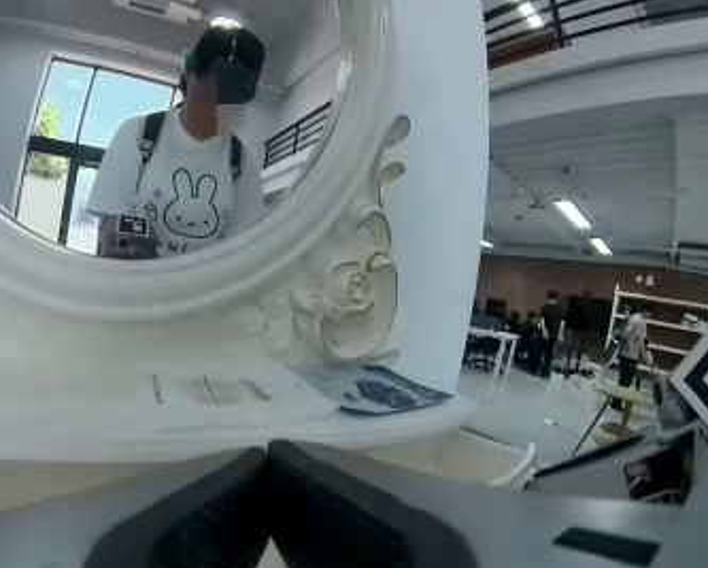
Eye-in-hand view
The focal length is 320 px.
Say the depth of the surface at (190, 305). Measure in cm. Just the number.
24.1
I'm trying to figure out if the surface at (164, 420) or the surface at (500, 105) is closer to the camera. Which?
surface at (164, 420)
Which is further off, the surface at (198, 454) or the surface at (426, 309)?
surface at (426, 309)
Which is further into the scene, the surface at (434, 32) or the surface at (326, 203)?
surface at (434, 32)
How far is the surface at (426, 309) from the surface at (198, 454) (cm)? Just the number.
44.1
What distance is there between the surface at (164, 420) and the surface at (190, 305) (cm)? Just the number.
10.4
